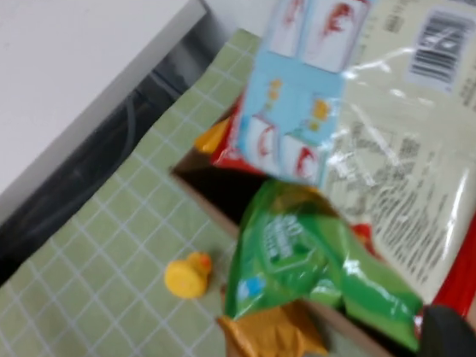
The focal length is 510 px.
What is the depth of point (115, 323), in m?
0.545
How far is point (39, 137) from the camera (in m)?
0.678
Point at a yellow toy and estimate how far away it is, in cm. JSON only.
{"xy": [186, 277], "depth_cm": 51.0}
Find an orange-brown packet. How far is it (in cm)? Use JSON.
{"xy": [272, 337], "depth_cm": 43.6}
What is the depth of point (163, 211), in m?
0.581
